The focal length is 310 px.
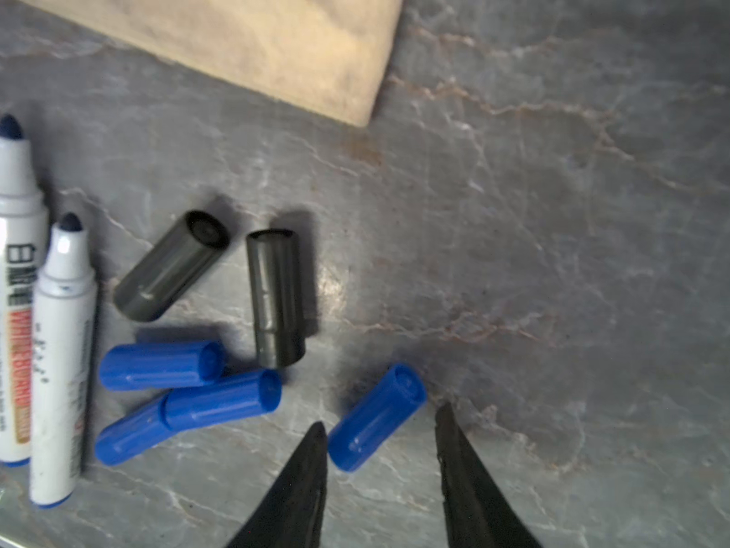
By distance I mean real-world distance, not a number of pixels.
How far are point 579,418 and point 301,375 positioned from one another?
87mm

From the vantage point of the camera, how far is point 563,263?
0.07m

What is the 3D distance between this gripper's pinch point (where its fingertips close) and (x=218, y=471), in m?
0.07

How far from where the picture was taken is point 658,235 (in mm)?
69

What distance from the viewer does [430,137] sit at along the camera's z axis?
7.1 centimetres

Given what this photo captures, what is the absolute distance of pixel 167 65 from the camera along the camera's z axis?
3.04 inches

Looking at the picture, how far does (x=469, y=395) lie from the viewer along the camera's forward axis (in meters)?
0.10

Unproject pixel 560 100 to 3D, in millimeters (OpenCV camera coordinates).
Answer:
(43, -36, 64)

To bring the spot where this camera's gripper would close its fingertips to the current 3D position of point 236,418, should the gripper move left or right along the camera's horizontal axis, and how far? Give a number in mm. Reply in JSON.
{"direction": "left", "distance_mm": 45}

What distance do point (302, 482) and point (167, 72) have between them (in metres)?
0.10

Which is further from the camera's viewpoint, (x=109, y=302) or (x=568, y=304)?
(x=109, y=302)

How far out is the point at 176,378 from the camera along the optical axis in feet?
0.32

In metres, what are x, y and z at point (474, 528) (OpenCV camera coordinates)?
(0.022, 0.047, 0.062)

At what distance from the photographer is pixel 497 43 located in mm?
62

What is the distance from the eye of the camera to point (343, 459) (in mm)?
96

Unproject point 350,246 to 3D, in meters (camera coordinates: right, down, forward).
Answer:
(-0.004, -0.007, 0.085)

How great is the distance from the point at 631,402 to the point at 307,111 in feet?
0.38

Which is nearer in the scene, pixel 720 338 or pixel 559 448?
pixel 720 338

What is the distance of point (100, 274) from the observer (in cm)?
10.3

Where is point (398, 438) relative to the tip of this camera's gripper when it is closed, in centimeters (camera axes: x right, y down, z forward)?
(0.7, 0.5, 1.0)

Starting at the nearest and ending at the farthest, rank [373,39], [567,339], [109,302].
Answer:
[373,39], [567,339], [109,302]

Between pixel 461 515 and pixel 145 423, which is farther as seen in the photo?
pixel 145 423

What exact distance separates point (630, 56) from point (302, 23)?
6.8cm

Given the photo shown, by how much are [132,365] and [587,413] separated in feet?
0.45

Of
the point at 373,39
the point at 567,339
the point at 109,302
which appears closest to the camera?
the point at 373,39

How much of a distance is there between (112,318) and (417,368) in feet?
0.34

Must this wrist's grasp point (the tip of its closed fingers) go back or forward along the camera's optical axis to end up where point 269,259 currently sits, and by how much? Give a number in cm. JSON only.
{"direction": "back", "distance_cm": 1.7}
